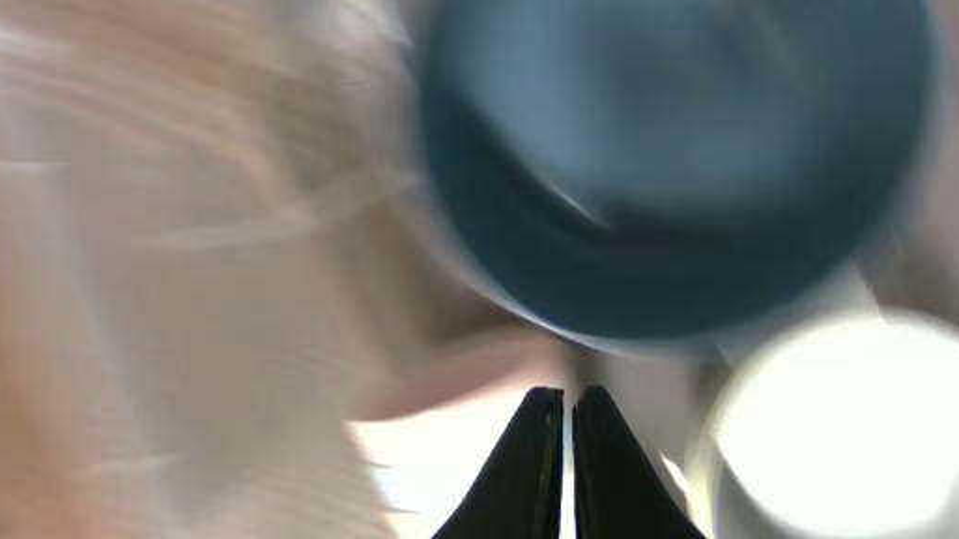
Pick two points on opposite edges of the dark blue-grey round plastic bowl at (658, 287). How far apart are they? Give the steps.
Actual size ≈ 24.2 cm
Opposite edges: (419, 105), (931, 105)
Size in the image = 931 - 419 = 512 px
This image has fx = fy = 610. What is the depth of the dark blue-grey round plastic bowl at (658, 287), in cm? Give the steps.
Distance from the camera = focal length · actual size / size in the image = 610 · 24.2 / 512 = 28.8 cm
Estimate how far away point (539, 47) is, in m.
0.29
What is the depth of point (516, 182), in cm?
28.7
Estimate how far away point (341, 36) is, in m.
0.29
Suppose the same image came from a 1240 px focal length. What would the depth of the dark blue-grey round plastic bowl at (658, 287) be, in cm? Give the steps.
Distance from the camera = focal length · actual size / size in the image = 1240 · 24.2 / 512 = 58.6 cm
